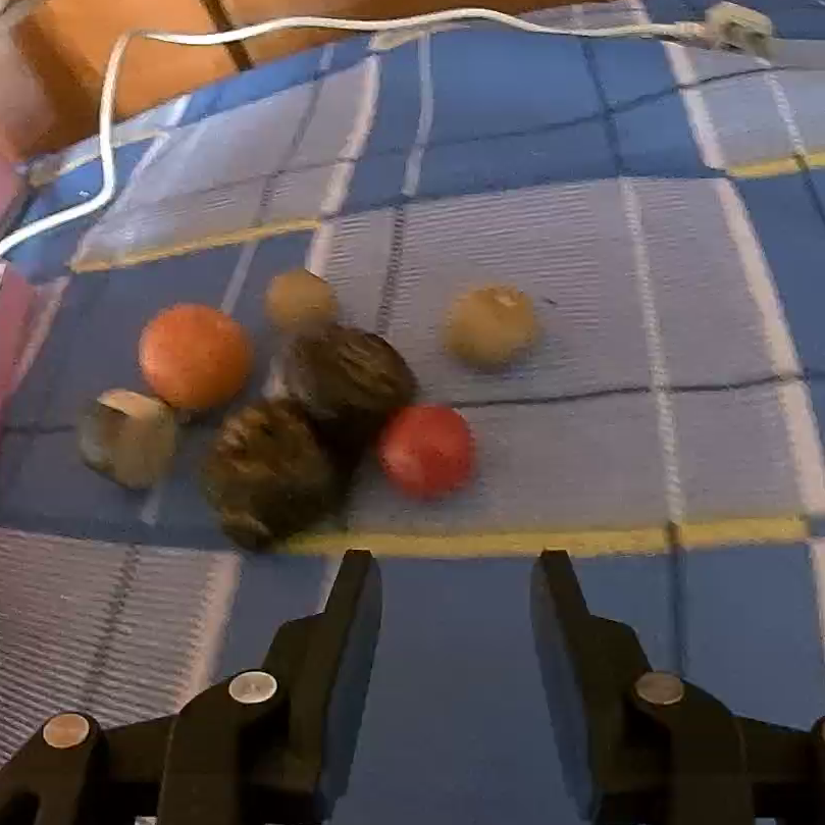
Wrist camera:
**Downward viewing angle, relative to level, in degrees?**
51 degrees.

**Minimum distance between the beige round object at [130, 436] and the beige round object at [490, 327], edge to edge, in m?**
0.100 metres.

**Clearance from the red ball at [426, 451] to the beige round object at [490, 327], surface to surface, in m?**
0.026 metres.

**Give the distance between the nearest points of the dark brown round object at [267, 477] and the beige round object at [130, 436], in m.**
0.039 metres.

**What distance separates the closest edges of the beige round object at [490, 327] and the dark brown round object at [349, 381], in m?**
0.017 metres.

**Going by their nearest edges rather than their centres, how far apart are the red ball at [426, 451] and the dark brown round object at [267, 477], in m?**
0.013 metres.

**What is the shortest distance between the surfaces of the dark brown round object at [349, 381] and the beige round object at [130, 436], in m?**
0.058 metres.

